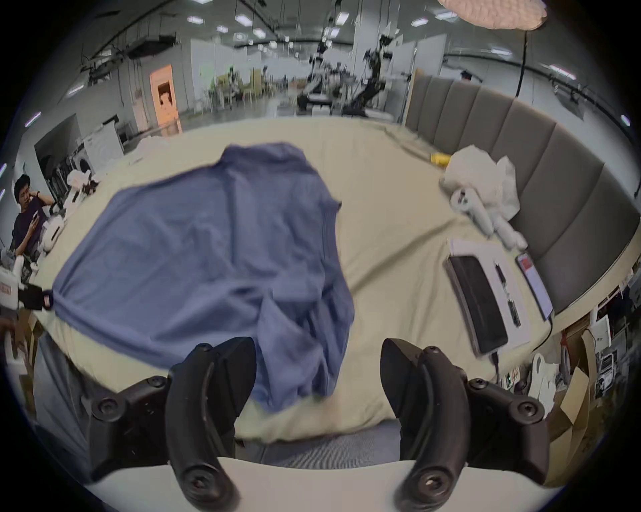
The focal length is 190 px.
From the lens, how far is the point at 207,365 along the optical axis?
0.203ft

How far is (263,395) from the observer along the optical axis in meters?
0.14

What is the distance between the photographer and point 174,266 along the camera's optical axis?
22.3cm

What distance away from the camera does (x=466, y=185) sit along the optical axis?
34.1 cm

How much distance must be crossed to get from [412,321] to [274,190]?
31.4cm

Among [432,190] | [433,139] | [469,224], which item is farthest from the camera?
[433,139]

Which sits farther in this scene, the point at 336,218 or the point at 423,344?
the point at 336,218

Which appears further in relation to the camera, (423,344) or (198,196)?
(198,196)

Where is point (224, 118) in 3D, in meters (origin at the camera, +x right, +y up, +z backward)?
(-2.103, 3.006, -3.073)

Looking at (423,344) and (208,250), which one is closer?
(423,344)

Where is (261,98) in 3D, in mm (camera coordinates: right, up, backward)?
(-1833, 4909, -4374)

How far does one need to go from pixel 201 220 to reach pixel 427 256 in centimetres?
37.8

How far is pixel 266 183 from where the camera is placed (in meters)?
0.35

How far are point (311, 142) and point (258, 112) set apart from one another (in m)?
4.04

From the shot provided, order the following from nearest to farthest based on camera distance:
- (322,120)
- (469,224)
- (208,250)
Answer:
1. (208,250)
2. (469,224)
3. (322,120)

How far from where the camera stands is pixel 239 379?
0.08m

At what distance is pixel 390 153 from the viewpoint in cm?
51.0

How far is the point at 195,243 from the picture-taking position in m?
0.25

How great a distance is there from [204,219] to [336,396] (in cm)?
32.5

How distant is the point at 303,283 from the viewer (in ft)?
0.71

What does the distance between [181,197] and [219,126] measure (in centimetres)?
70.4

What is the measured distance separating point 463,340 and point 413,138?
827 millimetres

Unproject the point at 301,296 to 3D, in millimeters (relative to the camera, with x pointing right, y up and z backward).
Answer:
(-20, -44, -202)
